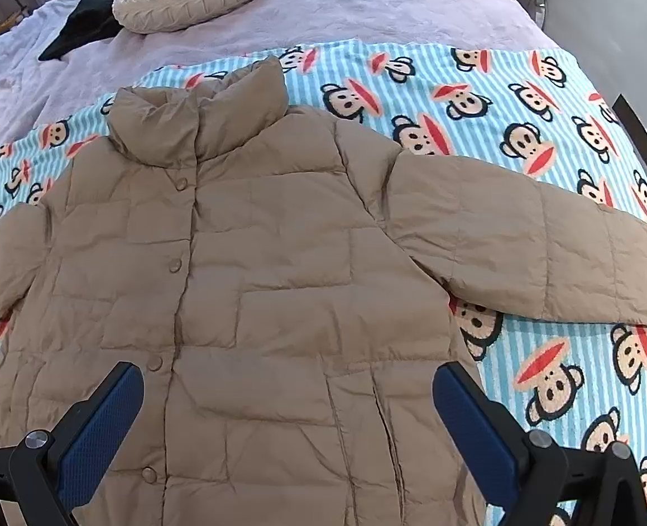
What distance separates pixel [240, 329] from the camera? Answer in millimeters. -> approximately 293 millimeters
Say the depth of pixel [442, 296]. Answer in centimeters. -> approximately 29.5 centimeters
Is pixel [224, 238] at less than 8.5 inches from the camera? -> no
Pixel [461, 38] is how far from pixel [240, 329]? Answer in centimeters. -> approximately 58.9 centimeters
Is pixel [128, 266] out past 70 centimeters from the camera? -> no
